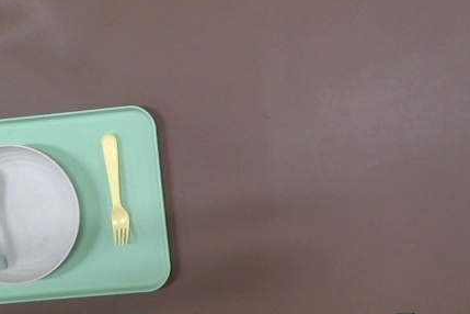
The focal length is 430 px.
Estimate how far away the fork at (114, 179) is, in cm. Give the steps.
Physical size ≈ 15.9 cm
Edges: (109, 134), (123, 244)
Apparent size = sqrt((123 - 109)^2 + (244 - 134)^2) = 111 px
Depth = focal length * physical size / apparent size = 430 * 15.9 / 111 = 61.6 cm
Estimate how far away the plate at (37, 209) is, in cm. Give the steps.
Physical size ≈ 20.0 cm
Edges: (13, 145), (13, 282)
Apparent size = 282 - 145 = 137 px
Depth = focal length * physical size / apparent size = 430 * 20.0 / 137 = 62.8 cm
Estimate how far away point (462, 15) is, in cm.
58.5
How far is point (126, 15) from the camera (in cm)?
60.3
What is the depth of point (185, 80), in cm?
60.3
